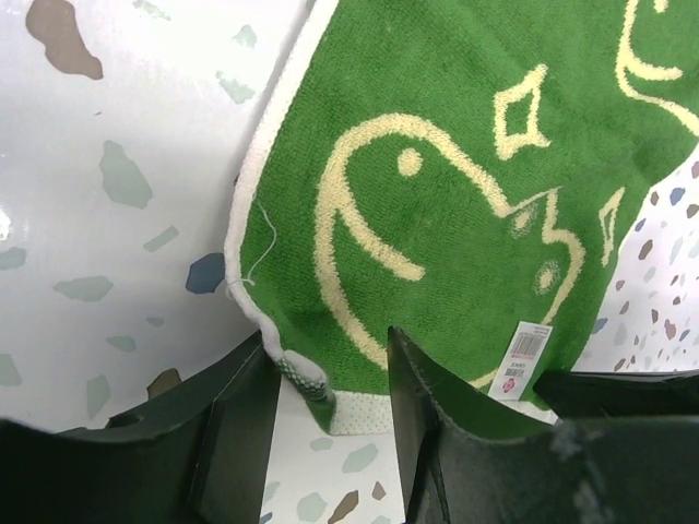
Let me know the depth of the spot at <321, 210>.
14.9 centimeters
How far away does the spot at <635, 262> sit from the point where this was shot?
28.1 centimeters
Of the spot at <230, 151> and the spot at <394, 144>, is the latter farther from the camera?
yes
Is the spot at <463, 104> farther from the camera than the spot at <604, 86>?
no
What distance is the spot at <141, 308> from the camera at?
13.2 centimeters
